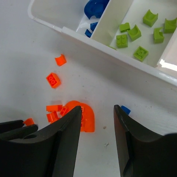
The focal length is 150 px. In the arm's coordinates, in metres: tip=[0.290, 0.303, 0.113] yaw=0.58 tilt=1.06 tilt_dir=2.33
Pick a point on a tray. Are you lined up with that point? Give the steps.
Tray: at (94, 45)
Where the gripper would land if lowered vertically: (116, 109)
Error right in the picture ≈ 0.002 m
Error up in the picture ≈ 0.063 m
Picture right, in the arm's axes = (cos(yaw), sin(yaw)) = (cos(0.58), sin(0.58)) = (0.836, 0.548)
Picture up, in the arm's axes = (-sin(yaw), cos(yaw)) = (-0.548, 0.836)
Move = error right × picture right + error up × picture up = 0.002 × (0.836, 0.548) + 0.063 × (-0.548, 0.836) = (-0.033, 0.054) m
New position = tip + move = (0.290, 0.303) + (-0.033, 0.054) = (0.257, 0.357) m
Length of the move = √((-0.033)² + 0.054²) = 0.063 m
Lined up (within 0.02 m)? 0.063 ≥ 0.02, so no
